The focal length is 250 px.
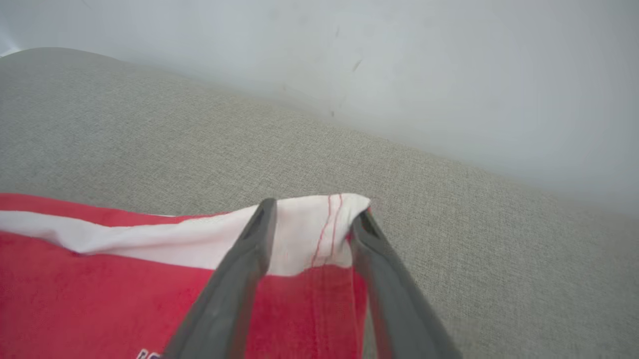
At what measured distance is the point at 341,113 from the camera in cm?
38.7

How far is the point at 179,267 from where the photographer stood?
0.149 metres

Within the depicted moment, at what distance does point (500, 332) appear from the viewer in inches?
5.29

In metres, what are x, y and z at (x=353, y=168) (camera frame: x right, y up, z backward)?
(0.029, 0.026, -0.214)

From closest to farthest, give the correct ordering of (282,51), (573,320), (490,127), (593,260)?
1. (573,320)
2. (593,260)
3. (490,127)
4. (282,51)

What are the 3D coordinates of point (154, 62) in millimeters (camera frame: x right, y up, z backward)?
(-336, 277, -483)

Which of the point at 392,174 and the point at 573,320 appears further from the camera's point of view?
the point at 392,174

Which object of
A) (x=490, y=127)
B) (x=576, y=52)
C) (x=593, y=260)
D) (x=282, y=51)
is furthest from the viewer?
(x=282, y=51)

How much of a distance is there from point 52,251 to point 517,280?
0.299 meters

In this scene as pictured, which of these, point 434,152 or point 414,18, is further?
point 434,152

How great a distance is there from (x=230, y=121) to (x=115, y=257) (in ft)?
0.533

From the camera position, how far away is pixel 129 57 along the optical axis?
0.505 metres

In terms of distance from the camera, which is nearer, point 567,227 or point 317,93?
point 567,227

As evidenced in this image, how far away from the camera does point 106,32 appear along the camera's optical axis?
1.574ft

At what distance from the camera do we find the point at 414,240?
170 mm

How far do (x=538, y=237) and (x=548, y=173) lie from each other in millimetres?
206

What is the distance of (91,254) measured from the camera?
148 mm

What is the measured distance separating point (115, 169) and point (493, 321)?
30.1 centimetres

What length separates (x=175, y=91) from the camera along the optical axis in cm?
29.4

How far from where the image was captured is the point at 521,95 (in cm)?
26.8

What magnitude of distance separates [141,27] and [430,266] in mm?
606

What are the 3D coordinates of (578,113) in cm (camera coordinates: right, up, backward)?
(28.3, 9.3, -25.4)

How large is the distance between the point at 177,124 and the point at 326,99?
21.9 centimetres
